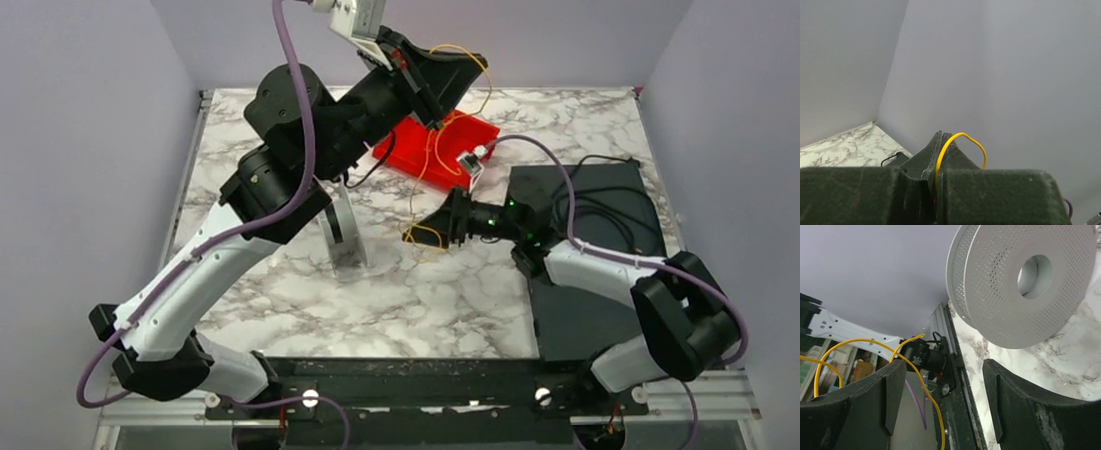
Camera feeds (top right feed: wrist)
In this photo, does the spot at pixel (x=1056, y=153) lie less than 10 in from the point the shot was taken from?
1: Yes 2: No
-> 2
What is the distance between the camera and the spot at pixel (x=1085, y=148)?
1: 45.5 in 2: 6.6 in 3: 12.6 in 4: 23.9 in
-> 4
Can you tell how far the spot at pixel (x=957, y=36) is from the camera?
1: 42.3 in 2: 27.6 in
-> 2
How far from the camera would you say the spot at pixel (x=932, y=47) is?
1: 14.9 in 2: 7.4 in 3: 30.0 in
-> 3
